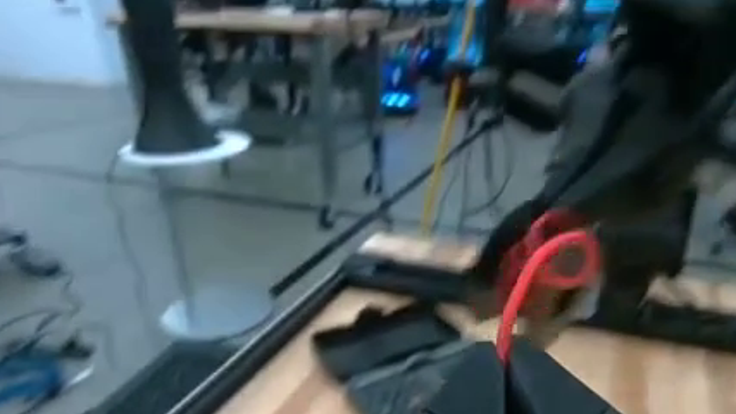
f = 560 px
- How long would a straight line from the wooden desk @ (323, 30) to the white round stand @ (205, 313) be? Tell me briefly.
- The distance is about 140.3 cm.
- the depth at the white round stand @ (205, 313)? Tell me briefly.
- Somewhere near 212.7 cm.
